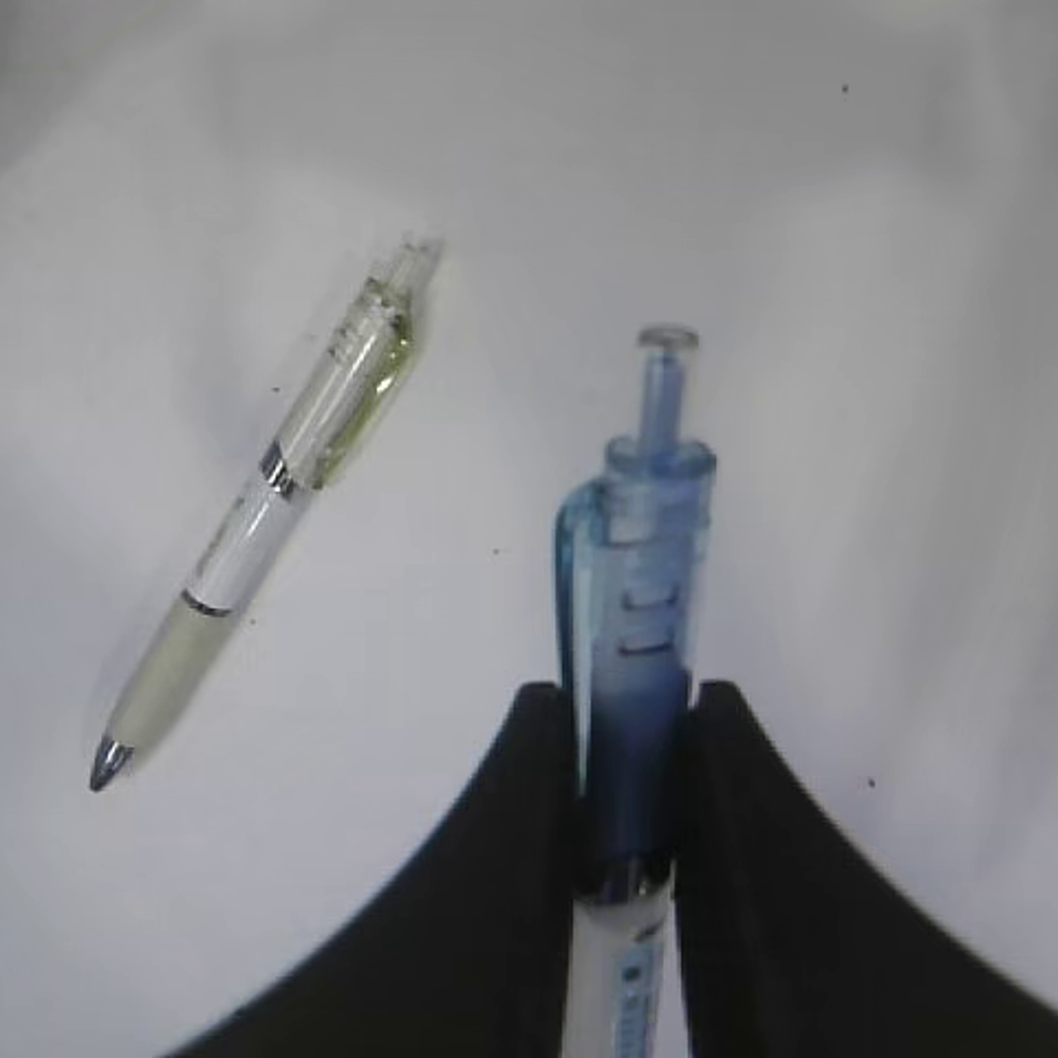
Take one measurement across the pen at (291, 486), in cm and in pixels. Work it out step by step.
Actual size ≈ 14.9 cm
Endpoints: (122, 771), (435, 244)
Size in the image = √((435 − 122)² + (771 − 244)²) = 613 px
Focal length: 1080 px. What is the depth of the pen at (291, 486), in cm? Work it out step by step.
Distance = focal length × actual size / size in the image = 1080 × 14.9 / 613 = 26.3 cm
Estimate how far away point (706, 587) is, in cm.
25.2
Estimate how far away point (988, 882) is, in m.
0.257
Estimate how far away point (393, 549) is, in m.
0.256
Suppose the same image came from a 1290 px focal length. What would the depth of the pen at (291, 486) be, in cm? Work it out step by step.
Distance = focal length × actual size / size in the image = 1290 × 14.9 / 613 = 31.4 cm
